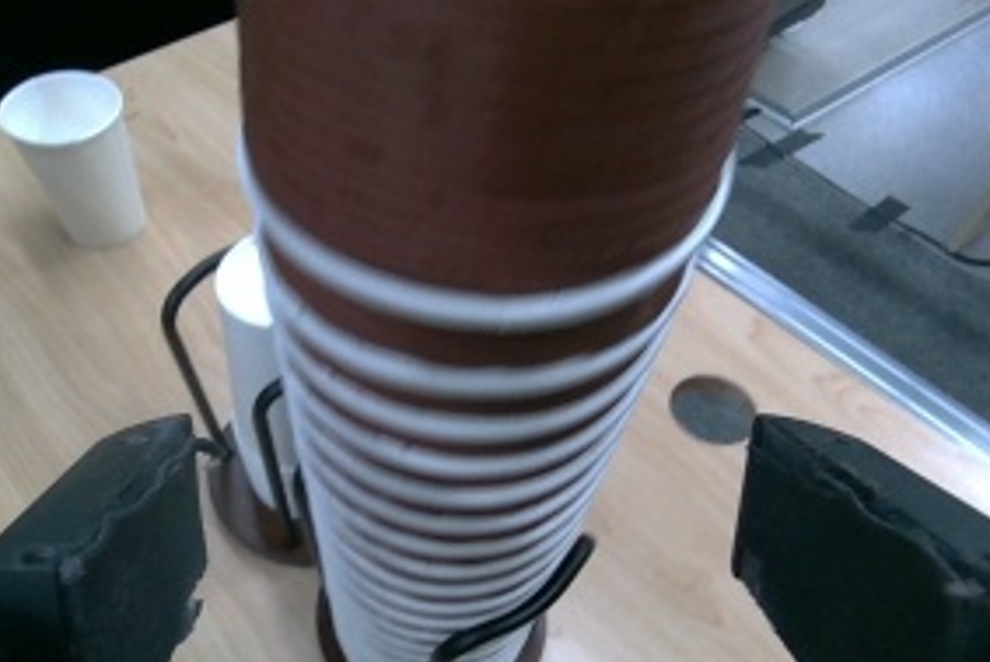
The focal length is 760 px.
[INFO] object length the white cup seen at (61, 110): 107 mm
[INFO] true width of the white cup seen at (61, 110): 58 mm
